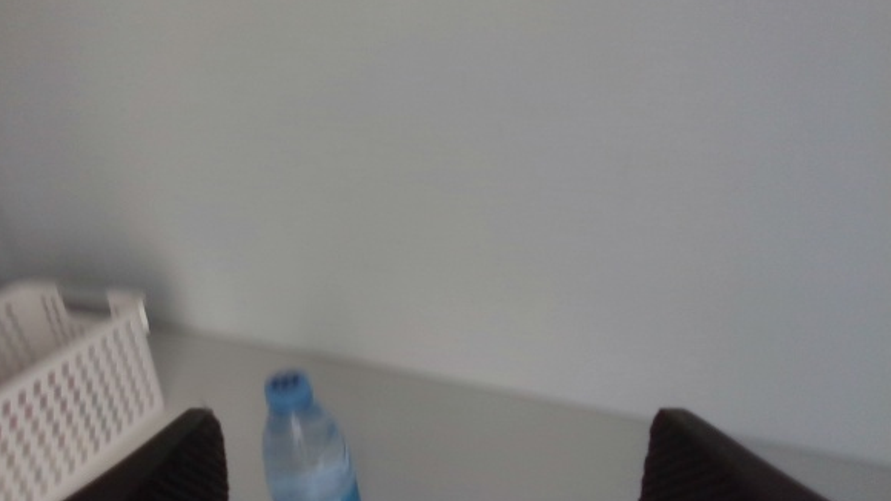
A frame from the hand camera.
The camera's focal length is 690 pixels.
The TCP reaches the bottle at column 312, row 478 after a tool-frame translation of 6.6cm to the left, 22.7cm down and 29.3cm forward.
